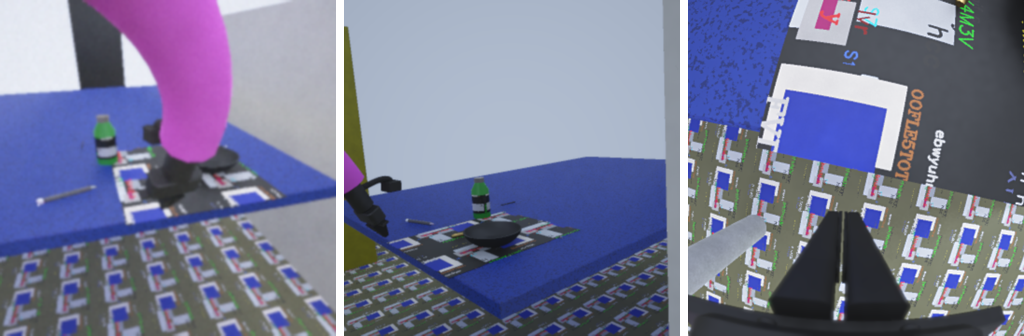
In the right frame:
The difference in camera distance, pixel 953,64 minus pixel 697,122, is -62.9 cm.
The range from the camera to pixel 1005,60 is 13.1 cm.
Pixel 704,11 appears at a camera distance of 13.0 cm.
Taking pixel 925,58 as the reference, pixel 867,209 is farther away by 64.1 cm.
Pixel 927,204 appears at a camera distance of 77.3 cm.
